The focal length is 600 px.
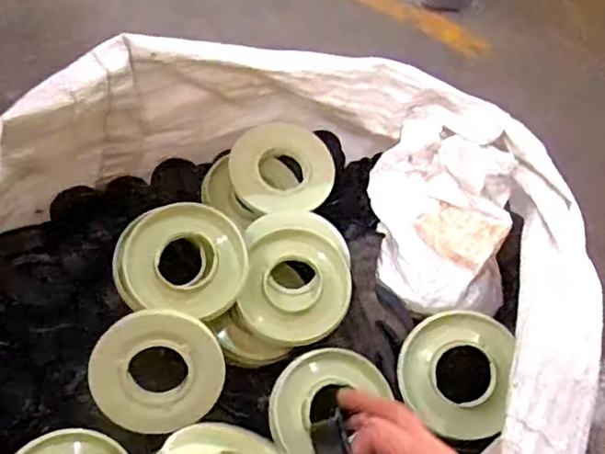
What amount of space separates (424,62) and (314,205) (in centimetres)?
186.0

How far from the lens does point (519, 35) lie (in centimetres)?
214.4

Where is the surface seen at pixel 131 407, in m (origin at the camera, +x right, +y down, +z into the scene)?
(-0.173, 0.183, 0.607)

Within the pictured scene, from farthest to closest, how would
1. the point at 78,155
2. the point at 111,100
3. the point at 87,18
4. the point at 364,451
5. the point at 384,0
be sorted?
the point at 384,0
the point at 87,18
the point at 78,155
the point at 111,100
the point at 364,451

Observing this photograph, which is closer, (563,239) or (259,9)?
(563,239)

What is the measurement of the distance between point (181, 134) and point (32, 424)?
13.87 inches

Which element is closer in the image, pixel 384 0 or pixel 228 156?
pixel 228 156

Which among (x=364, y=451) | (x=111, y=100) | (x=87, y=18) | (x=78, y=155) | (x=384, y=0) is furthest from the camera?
(x=384, y=0)

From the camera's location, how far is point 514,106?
2.212 meters

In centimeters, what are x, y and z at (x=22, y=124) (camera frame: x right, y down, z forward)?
(-24.8, -9.1, 53.2)

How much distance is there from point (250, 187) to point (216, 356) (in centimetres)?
22.7

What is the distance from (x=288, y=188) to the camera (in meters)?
0.781

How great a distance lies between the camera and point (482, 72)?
229.0 cm

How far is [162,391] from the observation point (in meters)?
0.617

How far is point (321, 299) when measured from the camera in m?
0.672

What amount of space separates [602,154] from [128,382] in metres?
1.829

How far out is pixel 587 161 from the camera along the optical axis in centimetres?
203.1

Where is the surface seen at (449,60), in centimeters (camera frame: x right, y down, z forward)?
(58.3, -66.3, 238.2)

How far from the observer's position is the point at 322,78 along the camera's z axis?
2.135 feet

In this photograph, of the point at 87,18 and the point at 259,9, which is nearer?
the point at 87,18

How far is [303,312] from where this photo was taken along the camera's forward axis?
666mm

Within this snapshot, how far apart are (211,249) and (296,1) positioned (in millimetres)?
2028

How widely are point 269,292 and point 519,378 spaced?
278 mm
